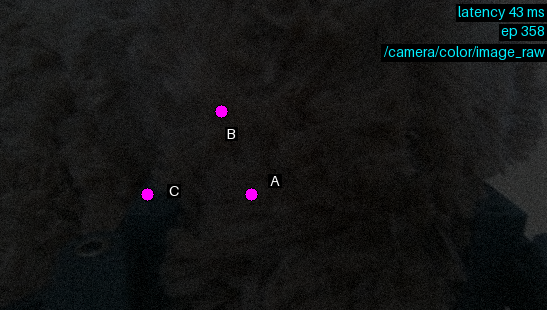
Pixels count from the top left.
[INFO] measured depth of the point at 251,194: 7.4 cm
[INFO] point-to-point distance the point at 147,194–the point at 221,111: 2.4 cm
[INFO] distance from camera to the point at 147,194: 8.2 cm
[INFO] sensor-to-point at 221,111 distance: 7.4 cm
